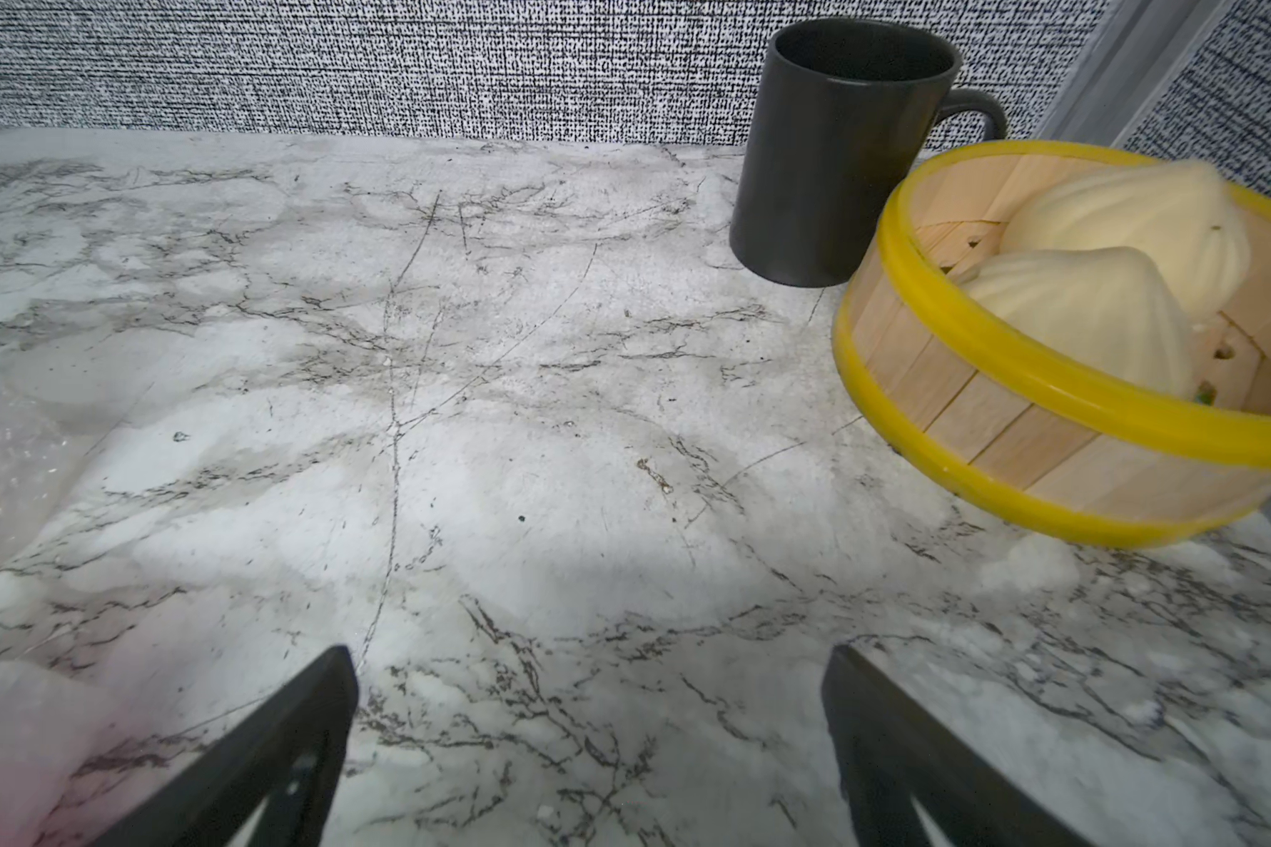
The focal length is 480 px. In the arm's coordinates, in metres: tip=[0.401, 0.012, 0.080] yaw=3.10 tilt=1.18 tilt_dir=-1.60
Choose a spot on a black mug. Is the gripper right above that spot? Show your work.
Black mug: pixel (853, 95)
Where the gripper would land: (598, 742)
Gap right in the picture ≈ 0.107 m
Gap up in the picture ≈ 0.201 m
Picture right, in the arm's axes = (cos(yaw), sin(yaw)) = (cos(3.10), sin(3.10)) = (-0.999, 0.042)
Picture up, in the arm's axes = (-sin(yaw), cos(yaw)) = (-0.042, -0.999)
Move = gap right * picture right + gap up * picture up = 0.107 * (-0.999, 0.042) + 0.201 * (-0.042, -0.999) = (-0.115, -0.196) m
Goal = tip + move = (0.401, 0.012) + (-0.115, -0.196) = (0.286, -0.184) m
Distance to move = sqrt((-0.115)^2 + (-0.196)^2) = 0.227 m
Lined up (within 0.02 m)? 0.227 >= 0.02, so no
